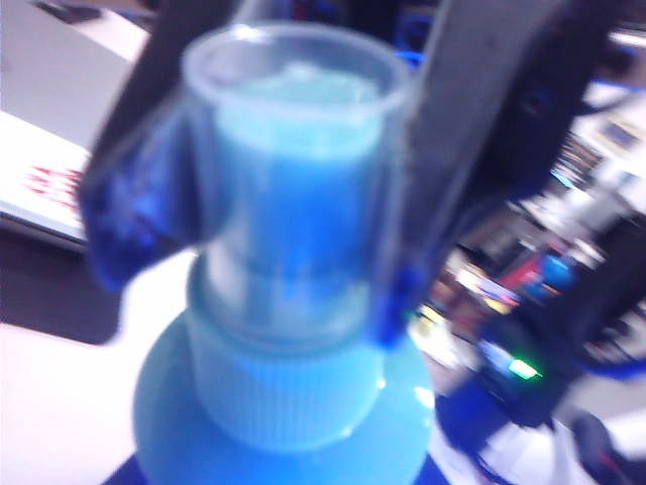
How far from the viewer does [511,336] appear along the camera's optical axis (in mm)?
378

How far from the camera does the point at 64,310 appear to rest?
0.252 metres

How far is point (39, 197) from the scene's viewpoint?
0.893ft

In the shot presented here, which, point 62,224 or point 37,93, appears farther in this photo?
point 37,93

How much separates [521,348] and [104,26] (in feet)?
1.920

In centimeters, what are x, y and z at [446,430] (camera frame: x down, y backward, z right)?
(16.7, -41.2, 10.3)

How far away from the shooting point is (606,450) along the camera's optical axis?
527 mm

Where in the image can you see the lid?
(294, 182)

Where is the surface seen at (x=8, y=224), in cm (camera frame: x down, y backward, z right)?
(-1.1, -26.0, -18.3)

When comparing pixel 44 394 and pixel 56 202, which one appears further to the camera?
pixel 56 202

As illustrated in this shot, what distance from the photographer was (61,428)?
0.207 metres

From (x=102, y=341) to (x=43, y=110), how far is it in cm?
19.0

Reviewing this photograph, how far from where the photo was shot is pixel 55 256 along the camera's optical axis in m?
0.273

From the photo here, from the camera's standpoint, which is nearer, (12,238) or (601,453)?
(12,238)

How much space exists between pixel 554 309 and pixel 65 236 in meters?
0.350

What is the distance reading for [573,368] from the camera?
0.346m

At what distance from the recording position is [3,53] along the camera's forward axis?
0.354 metres

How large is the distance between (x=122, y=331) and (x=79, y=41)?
0.335 m
